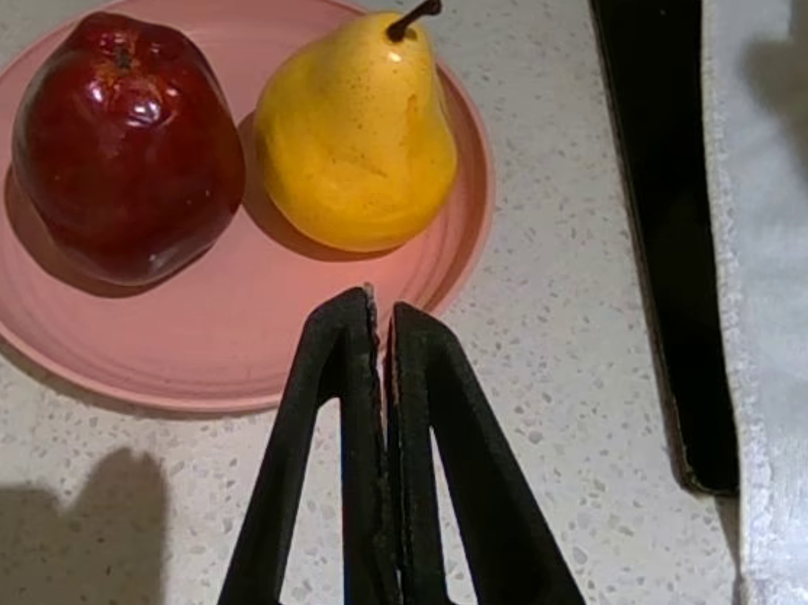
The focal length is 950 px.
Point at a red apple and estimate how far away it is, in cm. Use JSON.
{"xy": [124, 135], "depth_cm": 26.8}
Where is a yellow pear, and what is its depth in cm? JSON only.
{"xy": [356, 147], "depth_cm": 28.9}
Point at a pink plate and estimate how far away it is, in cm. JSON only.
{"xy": [176, 346], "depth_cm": 31.6}
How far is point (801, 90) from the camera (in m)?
0.380
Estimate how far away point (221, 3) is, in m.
0.384
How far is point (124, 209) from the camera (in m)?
0.278
